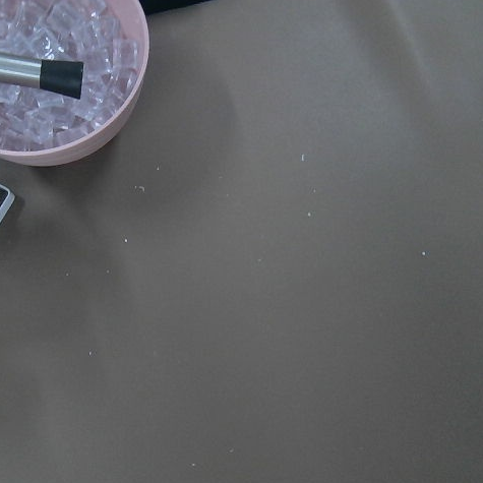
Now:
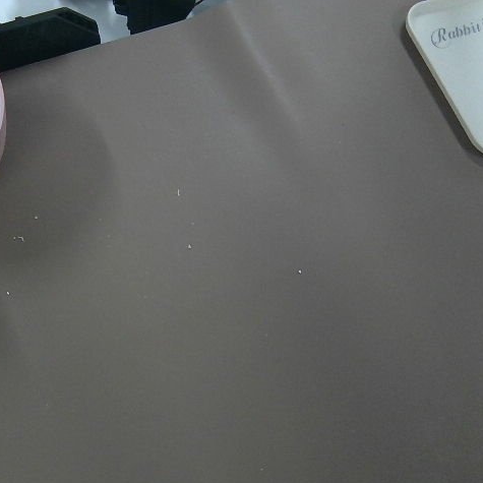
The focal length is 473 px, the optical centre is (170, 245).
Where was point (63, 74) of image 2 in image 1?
[195, 25]
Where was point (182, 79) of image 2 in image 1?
[318, 39]
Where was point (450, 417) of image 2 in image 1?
out of view
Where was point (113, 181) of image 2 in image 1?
[237, 139]
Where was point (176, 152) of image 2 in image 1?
[304, 115]
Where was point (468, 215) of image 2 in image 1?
out of view
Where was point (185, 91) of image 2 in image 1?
[320, 51]
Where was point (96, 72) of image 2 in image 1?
[228, 25]
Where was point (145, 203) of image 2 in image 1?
[268, 166]
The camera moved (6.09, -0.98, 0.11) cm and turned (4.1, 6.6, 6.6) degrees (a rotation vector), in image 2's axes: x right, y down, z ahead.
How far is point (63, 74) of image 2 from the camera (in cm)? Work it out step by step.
Same point in image 1: (195, 25)
Lens distortion: small
Corrected for the turn = (195, 25) rotated by (-4.1, -6.6, -6.6) degrees = (118, 66)
Parallax in x = 118 - 63 = 55 px
Pixels from centre = 118 - 170 = -52 px
Depth = (focal length × move right - pixels from centre × move ahead) / parallax = (473 × 6.09 - (-52) × 0.11) / 55 = (2880.57 - (-5.72)) / 55 = 2886.29 / 55 = 52.5 cm
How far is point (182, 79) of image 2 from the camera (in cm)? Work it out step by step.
Same point in image 1: (318, 39)
Lens distortion: small
Corrected for the turn = (318, 39) rotated by (-4.1, -6.6, -6.6) degrees = (236, 71)
Parallax in x = 236 - 182 = 54 px
Pixels from centre = 236 - 170 = 66 px
Depth = (focal length × move right - pixels from centre × move ahead) / parallax = (473 × 6.09 - 66 × 0.11) / 54 = (2880.57 - 7.26) / 54 = 2873.31 / 54 = 53.2 cm
